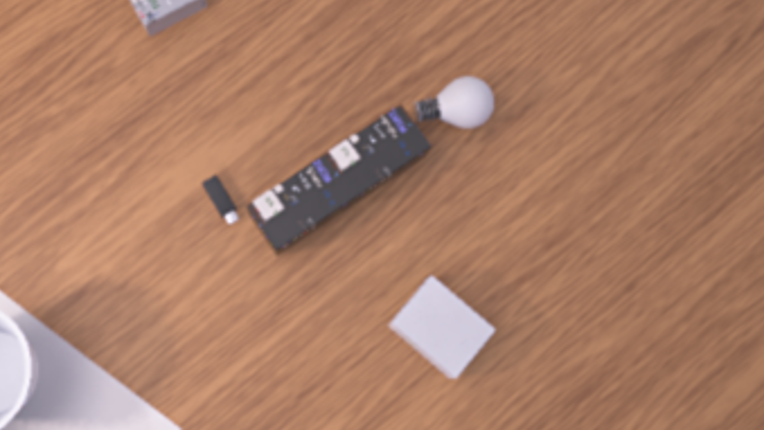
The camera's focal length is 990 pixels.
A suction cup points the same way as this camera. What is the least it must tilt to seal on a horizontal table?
11 deg.
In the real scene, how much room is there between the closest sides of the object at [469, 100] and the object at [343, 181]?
0.7 centimetres.
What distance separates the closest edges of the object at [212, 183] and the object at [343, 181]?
0.7 centimetres.
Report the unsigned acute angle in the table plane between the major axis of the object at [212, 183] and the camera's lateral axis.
58 deg.
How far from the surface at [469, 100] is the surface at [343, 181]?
11.0 centimetres.
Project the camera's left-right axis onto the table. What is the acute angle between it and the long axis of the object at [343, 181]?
35 deg.
